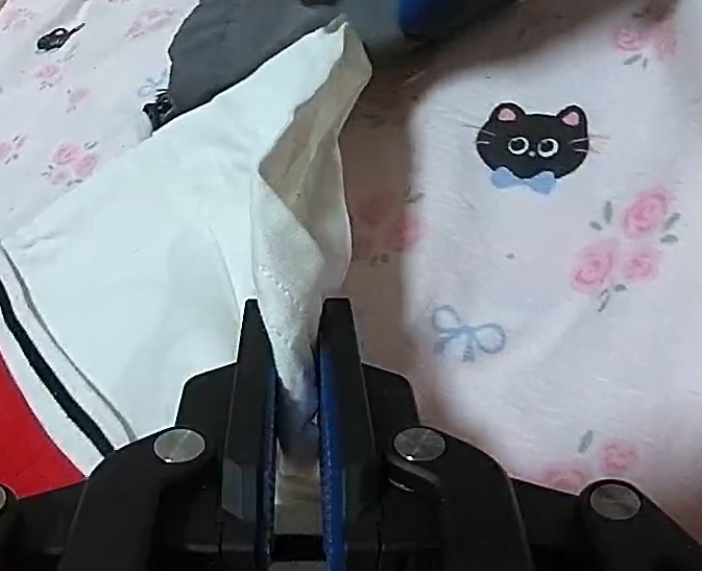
- the spot at pixel (180, 466) camera range: 7.9 centimetres.
- nearer of the spot at pixel (486, 495) and the spot at pixel (310, 173): The spot at pixel (486, 495).
- proximity winner the spot at pixel (627, 78) vs the spot at pixel (15, 166): The spot at pixel (627, 78).
- farther from camera (the spot at pixel (507, 330) vs the spot at pixel (283, 260)): The spot at pixel (507, 330).
